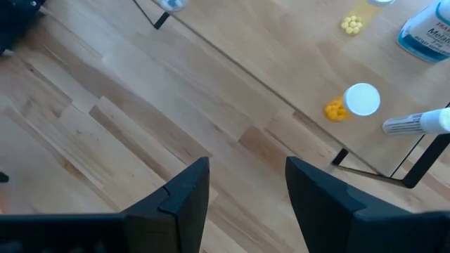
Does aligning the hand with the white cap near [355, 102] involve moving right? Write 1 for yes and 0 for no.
1
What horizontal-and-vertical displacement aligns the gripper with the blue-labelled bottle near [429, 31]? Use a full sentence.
In the plane perpendicular to the gripper's axis, the tool must move to align with the blue-labelled bottle near [429, 31] by 16.8 centimetres to the right and 6.4 centimetres up.
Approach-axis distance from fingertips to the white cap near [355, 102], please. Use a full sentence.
The approach depth from the fingertips to the white cap near [355, 102] is about 7.8 centimetres.
